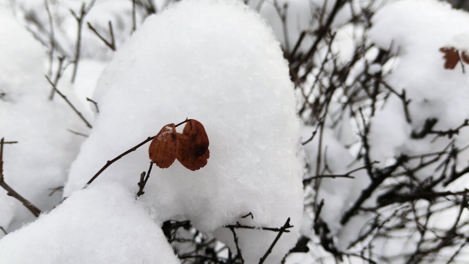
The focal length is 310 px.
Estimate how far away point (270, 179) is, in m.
0.216
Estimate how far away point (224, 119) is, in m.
0.209
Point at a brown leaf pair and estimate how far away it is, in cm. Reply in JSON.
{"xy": [181, 146], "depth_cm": 18.1}
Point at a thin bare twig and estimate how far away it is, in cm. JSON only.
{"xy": [124, 154], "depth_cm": 17.9}
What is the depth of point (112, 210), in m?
0.178
